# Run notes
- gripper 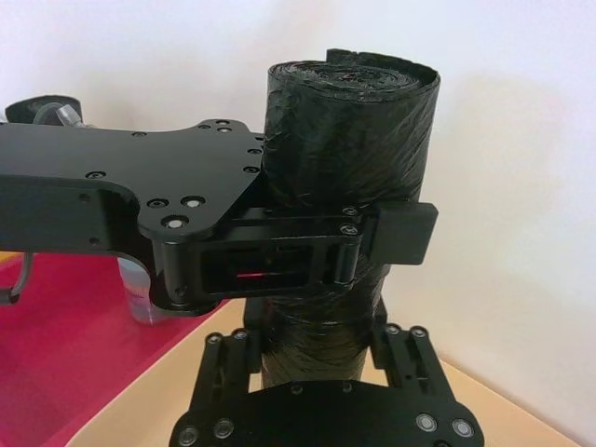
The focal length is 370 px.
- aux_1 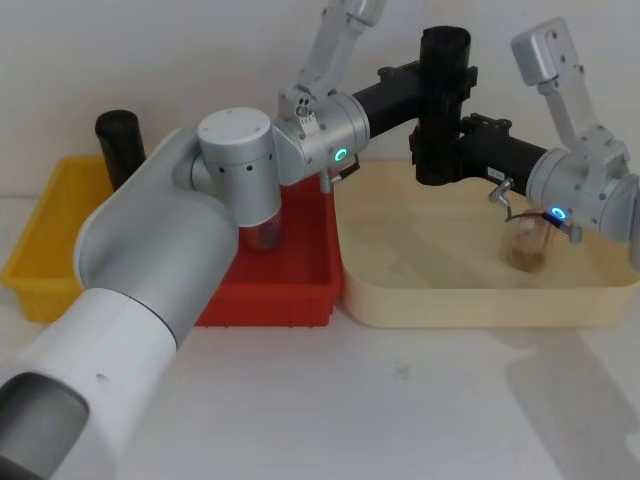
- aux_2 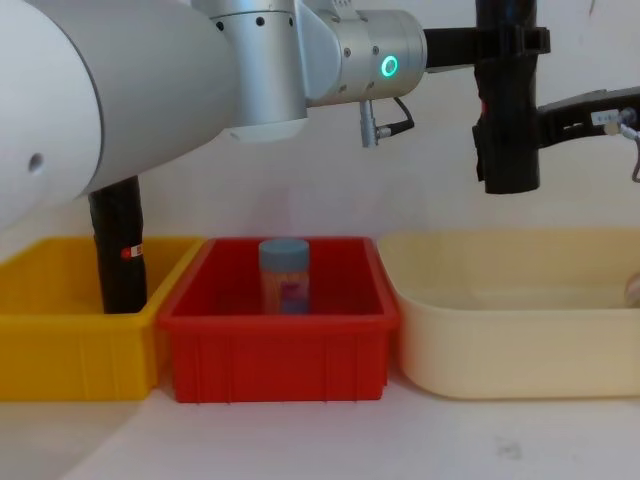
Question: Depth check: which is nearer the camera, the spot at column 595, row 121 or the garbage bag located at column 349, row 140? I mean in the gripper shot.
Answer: garbage bag located at column 349, row 140

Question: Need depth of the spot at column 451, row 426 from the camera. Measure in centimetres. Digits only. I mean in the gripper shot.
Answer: 9.8

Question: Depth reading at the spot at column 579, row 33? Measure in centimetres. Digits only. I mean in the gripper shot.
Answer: 17.6

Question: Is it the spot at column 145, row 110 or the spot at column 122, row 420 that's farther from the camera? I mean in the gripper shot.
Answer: spot at column 145, row 110

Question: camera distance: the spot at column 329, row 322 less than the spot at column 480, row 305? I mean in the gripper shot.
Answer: Yes.

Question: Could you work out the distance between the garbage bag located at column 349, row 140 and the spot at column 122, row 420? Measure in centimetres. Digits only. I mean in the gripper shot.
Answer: 25.2

